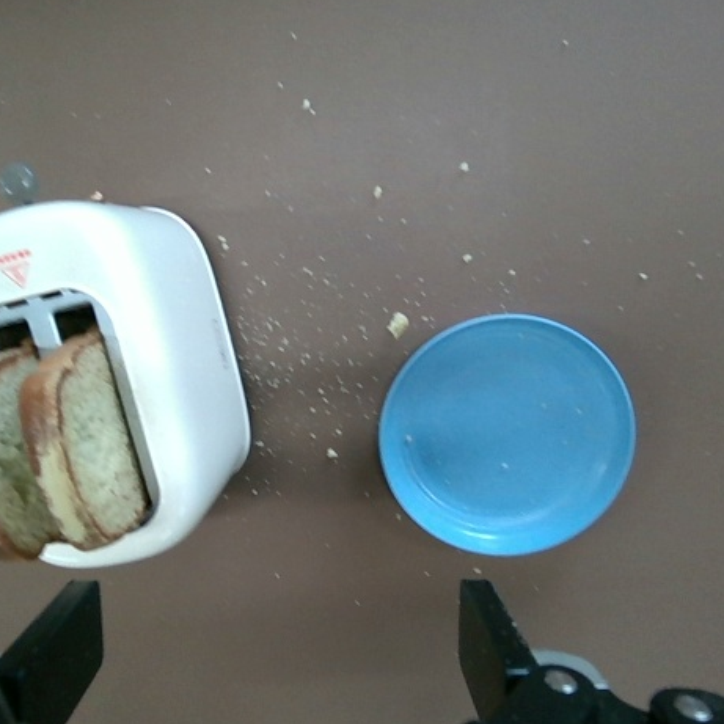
jaw tip to the white toaster distance:
25.5cm
the blue plate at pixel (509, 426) distance (gripper tips):
37.0cm
